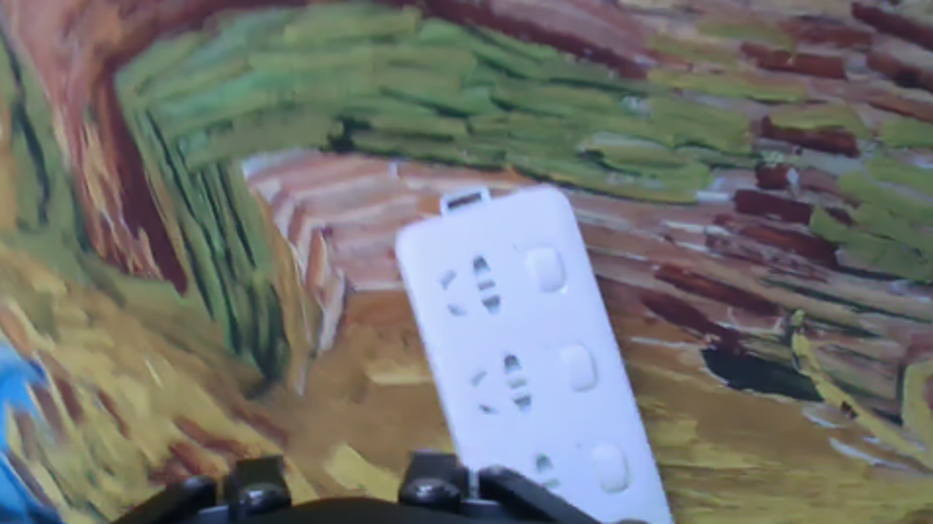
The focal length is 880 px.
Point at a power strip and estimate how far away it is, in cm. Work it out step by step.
Location: (538, 401)
Opposite edges: (449, 428), (624, 372)
Apparent size = sqrt((624 - 449)^2 + (428 - 372)^2) = 184 px
True size: about 7.4 cm
Distance = focal length * true size / apparent size = 880 * 7.4 / 184 = 35.4 cm
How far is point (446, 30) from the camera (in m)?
0.386
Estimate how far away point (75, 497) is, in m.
0.371
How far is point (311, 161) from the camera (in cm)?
38.1
